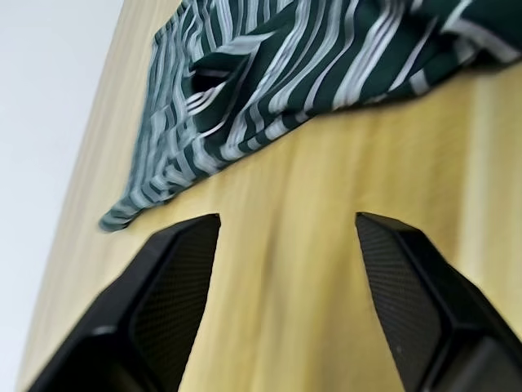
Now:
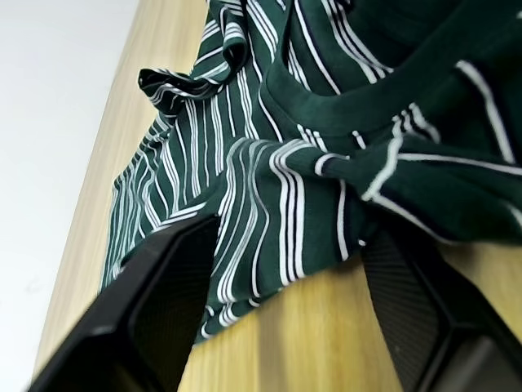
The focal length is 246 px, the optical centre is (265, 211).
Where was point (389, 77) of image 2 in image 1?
out of view
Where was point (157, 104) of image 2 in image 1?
out of view
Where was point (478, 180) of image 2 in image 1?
out of view
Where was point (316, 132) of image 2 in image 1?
out of view
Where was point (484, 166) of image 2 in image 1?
out of view
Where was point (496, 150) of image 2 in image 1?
out of view
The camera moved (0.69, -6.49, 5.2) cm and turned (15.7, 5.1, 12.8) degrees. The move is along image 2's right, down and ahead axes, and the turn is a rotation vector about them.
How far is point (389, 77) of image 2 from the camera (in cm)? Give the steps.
Match in image 1: out of view, so can't triangulate
Depth ≈ 9.2 cm
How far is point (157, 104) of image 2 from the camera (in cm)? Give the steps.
Match in image 1: out of view, so can't triangulate
Depth ≈ 24.9 cm
